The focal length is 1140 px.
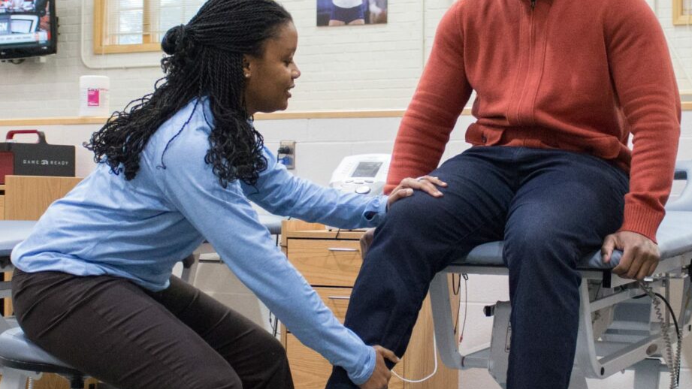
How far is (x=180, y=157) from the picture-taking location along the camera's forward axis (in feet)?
6.76

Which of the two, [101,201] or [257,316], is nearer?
[101,201]

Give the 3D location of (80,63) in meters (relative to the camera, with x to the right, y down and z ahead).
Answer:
(-1.87, -0.92, 8.07)

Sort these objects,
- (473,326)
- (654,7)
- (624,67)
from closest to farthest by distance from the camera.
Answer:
(624,67) → (473,326) → (654,7)

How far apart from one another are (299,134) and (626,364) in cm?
195

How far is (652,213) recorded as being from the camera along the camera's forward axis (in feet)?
7.62

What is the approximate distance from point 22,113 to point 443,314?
620cm

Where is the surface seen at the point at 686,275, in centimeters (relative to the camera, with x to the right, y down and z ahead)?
(101, 24, 335)

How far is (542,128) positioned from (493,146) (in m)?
0.12

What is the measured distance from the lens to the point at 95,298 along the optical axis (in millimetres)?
2120

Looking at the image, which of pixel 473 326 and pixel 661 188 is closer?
pixel 661 188

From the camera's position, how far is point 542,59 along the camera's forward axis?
8.26 ft

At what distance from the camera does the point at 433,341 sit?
147 inches

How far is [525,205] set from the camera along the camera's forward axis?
2.32 m

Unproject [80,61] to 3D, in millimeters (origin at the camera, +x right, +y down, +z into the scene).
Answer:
(-1865, -939, 8072)

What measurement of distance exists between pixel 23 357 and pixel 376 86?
497 centimetres

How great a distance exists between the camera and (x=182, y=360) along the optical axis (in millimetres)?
2023

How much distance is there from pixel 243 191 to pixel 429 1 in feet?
15.7

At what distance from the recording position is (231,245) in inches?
80.6

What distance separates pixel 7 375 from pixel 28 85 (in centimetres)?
527

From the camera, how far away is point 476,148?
8.49 feet

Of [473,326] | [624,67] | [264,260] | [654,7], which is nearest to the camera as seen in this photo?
[264,260]
